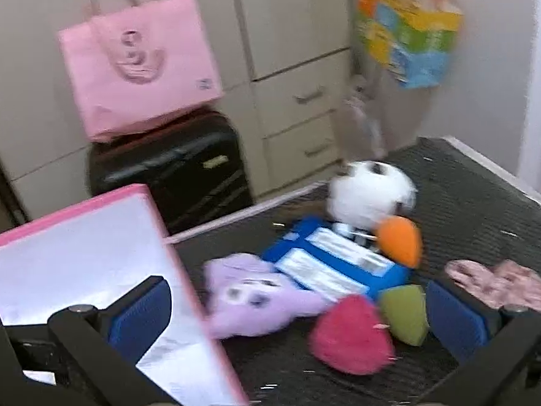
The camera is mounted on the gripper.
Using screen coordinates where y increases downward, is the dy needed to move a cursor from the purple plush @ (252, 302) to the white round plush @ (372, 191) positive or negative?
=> Negative
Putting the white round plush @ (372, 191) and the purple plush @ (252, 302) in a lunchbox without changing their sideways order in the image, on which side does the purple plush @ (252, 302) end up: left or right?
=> Left
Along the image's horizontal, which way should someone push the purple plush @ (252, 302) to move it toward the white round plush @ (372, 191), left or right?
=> Right
